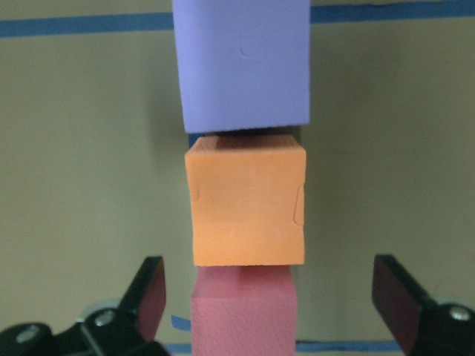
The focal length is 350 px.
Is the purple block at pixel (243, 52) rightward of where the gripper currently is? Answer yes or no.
No
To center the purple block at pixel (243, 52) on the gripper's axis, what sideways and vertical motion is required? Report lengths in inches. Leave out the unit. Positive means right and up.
(-0.5, 3.7)
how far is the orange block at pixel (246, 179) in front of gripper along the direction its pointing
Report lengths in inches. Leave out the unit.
0.6
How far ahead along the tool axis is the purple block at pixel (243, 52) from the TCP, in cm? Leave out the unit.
1.4
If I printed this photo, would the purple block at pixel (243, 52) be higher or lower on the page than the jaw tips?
Higher
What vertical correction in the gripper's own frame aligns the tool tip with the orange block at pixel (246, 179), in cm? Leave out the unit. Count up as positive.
3.5
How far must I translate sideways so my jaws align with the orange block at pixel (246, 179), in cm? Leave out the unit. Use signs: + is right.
-1.0
